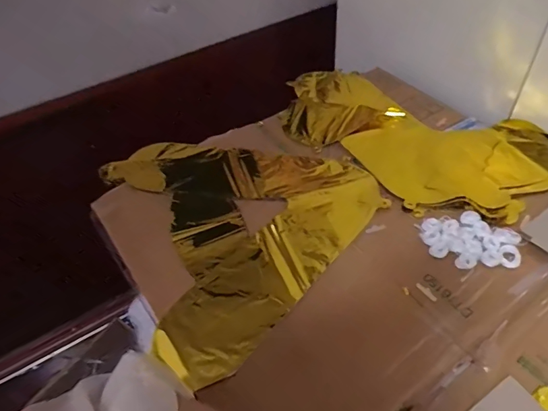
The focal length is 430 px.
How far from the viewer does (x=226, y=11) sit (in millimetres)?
1122

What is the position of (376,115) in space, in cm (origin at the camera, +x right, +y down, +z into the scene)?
(16.5, -14.5, 69.4)

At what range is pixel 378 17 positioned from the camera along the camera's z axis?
98.4cm

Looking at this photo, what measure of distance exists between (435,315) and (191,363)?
269 mm

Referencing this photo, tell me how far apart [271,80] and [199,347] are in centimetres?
86.0

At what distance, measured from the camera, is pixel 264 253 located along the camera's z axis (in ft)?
1.759

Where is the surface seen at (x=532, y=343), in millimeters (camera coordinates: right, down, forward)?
(266, 143, 443)

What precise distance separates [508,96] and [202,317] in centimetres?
54.9

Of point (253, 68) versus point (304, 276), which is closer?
point (304, 276)

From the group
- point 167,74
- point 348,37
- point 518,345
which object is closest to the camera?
point 518,345

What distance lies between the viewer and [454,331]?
46.2 cm

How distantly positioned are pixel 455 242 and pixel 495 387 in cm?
17.0

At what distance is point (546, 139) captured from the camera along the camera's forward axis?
624 mm

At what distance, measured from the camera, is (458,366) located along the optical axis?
43.6cm

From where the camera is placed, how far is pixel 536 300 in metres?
0.473

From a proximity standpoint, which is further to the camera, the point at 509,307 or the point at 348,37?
the point at 348,37

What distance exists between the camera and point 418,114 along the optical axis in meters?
0.737

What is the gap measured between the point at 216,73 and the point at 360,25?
0.359 m

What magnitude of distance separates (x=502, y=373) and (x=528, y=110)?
1.324ft

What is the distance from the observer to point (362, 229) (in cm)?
54.8

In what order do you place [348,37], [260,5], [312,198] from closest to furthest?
1. [312,198]
2. [348,37]
3. [260,5]

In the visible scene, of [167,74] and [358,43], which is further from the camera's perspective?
[358,43]

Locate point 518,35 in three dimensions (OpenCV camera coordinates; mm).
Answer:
(346, -241, 608)
